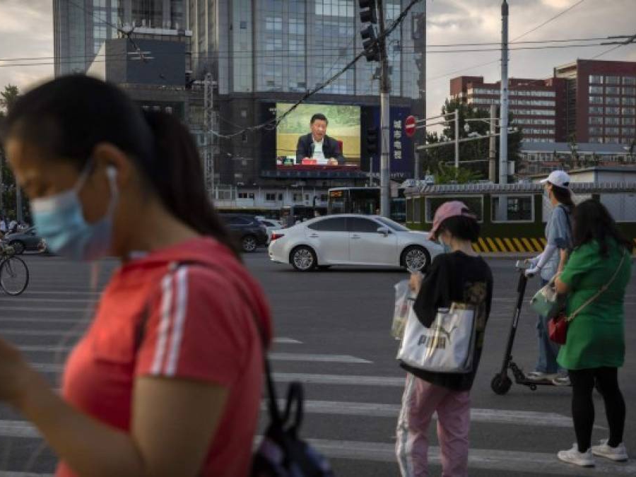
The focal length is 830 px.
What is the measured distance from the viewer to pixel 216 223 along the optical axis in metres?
1.70

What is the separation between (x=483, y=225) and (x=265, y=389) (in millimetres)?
29094

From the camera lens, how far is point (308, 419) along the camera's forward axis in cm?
614

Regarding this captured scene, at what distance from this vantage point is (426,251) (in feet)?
67.9

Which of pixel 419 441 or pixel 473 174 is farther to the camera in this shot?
pixel 473 174

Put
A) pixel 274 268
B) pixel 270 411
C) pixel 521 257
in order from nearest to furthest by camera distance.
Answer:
1. pixel 270 411
2. pixel 274 268
3. pixel 521 257

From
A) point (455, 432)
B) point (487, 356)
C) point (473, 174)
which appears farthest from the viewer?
point (473, 174)

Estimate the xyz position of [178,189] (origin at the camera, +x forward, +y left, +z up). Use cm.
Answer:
(159, 27, 10)

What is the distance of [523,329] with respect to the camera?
36.9ft

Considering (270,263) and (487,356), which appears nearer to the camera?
(487,356)

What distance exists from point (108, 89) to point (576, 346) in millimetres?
4292

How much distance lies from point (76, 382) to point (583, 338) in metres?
4.24

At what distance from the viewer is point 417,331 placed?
14.5 feet

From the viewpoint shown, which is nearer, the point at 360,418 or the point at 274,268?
the point at 360,418

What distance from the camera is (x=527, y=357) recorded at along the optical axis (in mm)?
9145

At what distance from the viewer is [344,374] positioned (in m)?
7.82

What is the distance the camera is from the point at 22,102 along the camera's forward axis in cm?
152

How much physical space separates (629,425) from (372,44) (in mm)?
20187

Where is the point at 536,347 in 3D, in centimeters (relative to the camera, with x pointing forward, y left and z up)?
(976, -256, -128)

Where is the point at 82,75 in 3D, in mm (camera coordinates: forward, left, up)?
(1525, 437, 302)

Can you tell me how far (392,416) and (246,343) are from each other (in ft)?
16.5

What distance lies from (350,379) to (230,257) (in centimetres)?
613

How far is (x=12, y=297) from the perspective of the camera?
14.5m
